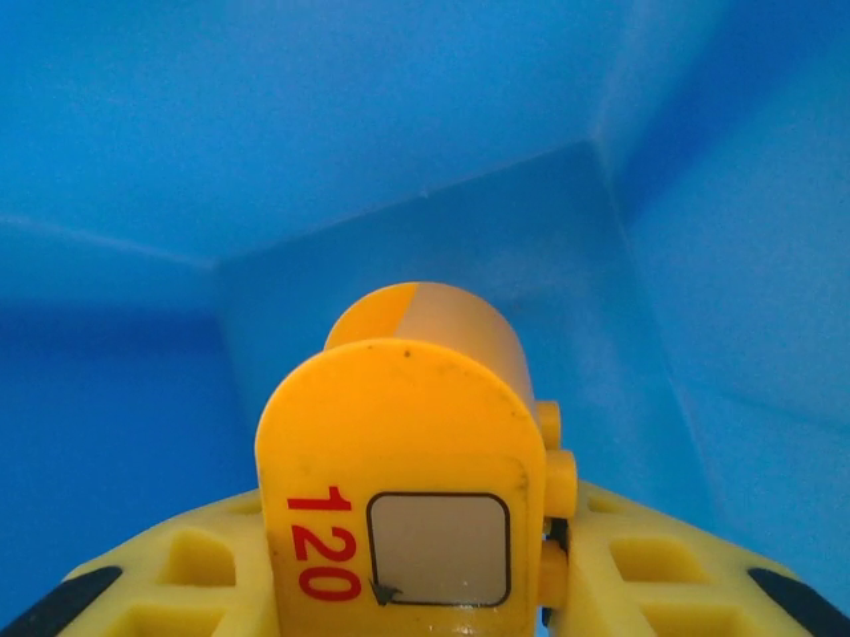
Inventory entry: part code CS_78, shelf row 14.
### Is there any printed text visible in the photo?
Yes, there is.

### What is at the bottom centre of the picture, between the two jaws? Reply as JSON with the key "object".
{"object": "toy building brick"}

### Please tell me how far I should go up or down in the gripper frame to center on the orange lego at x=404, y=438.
33 mm up

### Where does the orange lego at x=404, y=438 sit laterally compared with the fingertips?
3 mm left

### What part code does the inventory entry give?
The part code is CS_78.

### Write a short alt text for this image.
A gripper's yellow fingers hold a toy brick marked 120 above the bottom of a blue container.

